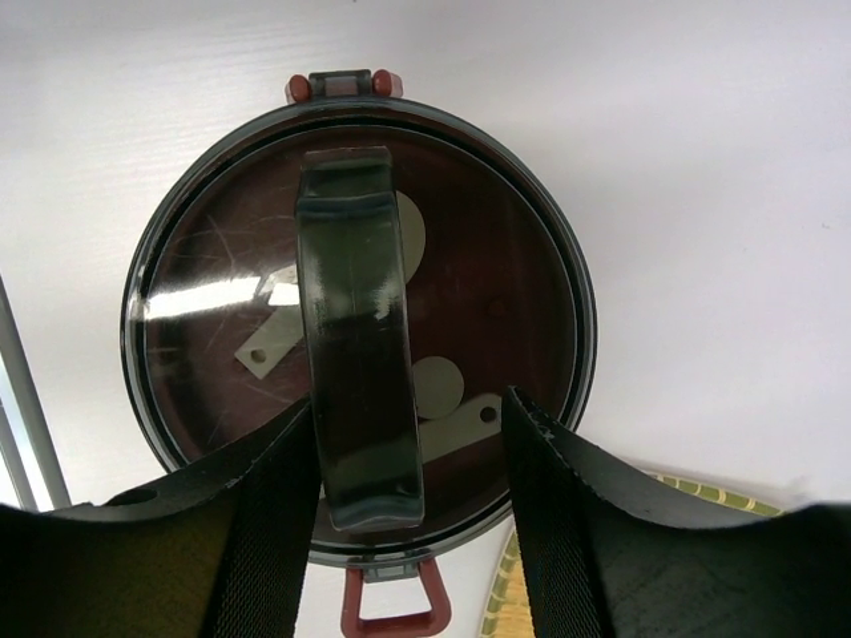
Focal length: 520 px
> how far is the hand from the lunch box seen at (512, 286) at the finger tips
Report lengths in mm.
48 mm
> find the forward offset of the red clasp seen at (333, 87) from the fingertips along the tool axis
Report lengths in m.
0.065 m
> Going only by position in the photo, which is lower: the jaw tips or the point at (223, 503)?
the point at (223, 503)
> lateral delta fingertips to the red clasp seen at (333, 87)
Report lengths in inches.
left by 0.9 in
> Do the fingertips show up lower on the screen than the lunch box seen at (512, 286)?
yes
